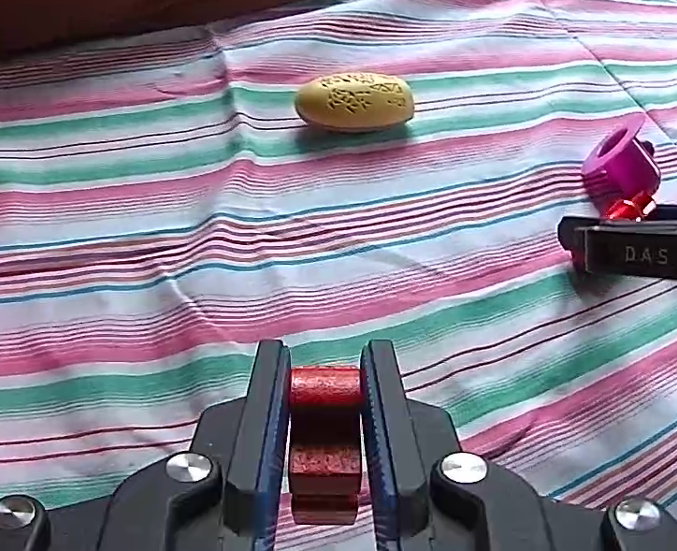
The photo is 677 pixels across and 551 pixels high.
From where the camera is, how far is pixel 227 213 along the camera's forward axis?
0.29 meters

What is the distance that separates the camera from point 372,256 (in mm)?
291

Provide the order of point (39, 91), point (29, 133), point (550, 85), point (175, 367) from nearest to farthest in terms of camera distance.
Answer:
point (175, 367) < point (29, 133) < point (39, 91) < point (550, 85)

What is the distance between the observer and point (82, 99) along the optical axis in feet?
1.10

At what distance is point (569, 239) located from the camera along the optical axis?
11.43 inches

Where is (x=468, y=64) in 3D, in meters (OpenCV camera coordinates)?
(0.102, -0.160, 0.413)

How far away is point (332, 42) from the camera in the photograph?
395 mm

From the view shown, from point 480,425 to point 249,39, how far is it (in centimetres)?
29.6

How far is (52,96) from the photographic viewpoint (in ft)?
1.09

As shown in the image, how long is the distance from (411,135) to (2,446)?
0.29 meters

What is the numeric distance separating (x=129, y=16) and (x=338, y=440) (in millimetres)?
362

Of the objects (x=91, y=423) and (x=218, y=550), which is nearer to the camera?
(x=218, y=550)

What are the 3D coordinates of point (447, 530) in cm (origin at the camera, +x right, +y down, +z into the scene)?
(1.5, 3.5, 7.2)

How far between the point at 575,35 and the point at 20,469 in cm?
53.7

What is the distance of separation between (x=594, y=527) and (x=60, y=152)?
0.33 metres

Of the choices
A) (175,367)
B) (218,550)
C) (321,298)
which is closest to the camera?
(218,550)

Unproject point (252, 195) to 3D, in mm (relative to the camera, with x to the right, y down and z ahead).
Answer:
(-46, -42, 303)

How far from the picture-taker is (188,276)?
262 millimetres

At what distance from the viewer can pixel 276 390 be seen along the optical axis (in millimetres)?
102

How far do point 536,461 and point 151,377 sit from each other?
16.6 centimetres

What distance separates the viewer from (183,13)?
38.6cm

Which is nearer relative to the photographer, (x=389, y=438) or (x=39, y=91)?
(x=389, y=438)

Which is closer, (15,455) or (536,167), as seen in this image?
(15,455)
